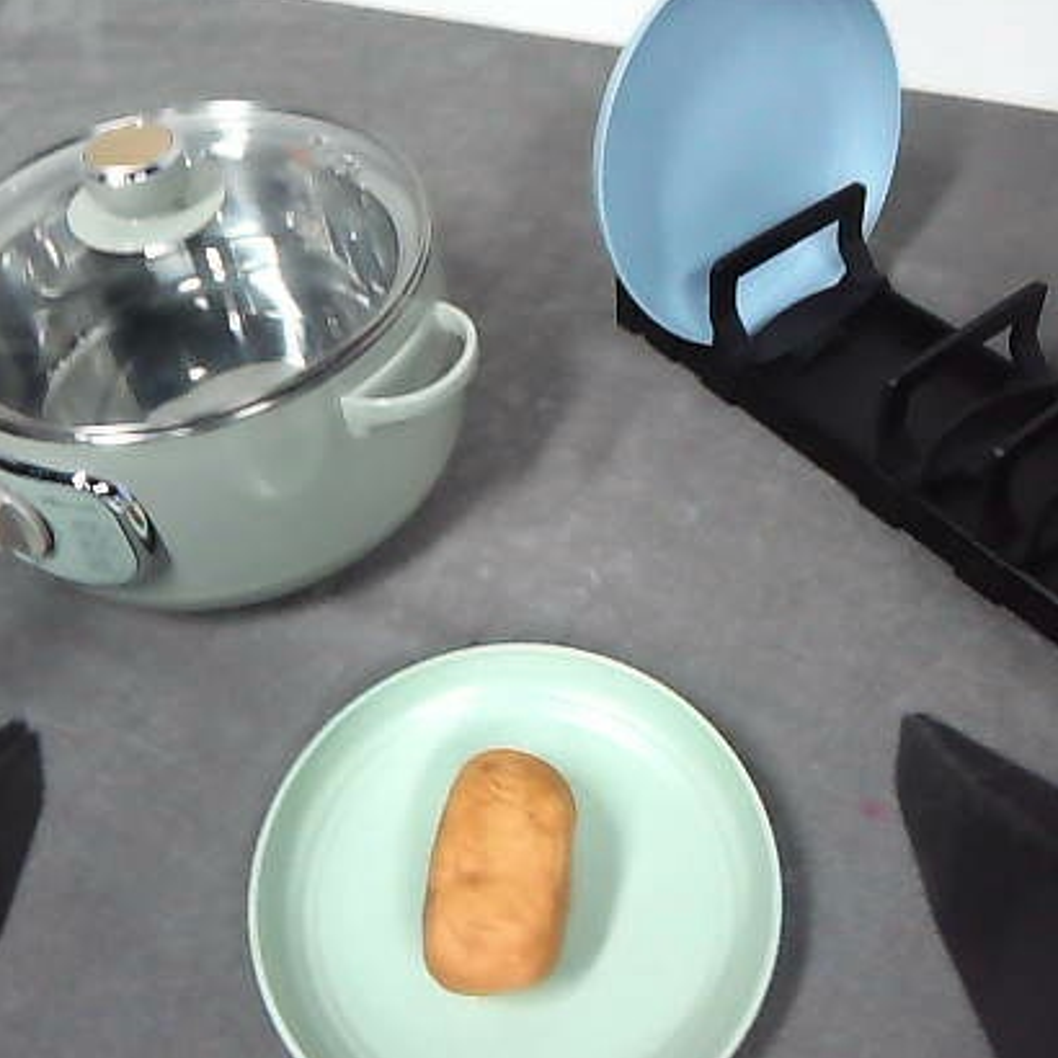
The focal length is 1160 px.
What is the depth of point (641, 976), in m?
0.430
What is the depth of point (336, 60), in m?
0.918
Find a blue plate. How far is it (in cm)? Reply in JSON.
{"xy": [752, 94], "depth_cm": 61.4}
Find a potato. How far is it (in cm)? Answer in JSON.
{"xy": [501, 865], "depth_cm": 41.2}
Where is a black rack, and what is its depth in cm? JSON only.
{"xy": [958, 439], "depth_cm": 56.4}
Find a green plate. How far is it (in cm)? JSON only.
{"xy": [648, 1002], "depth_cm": 42.4}
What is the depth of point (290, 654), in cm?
54.8
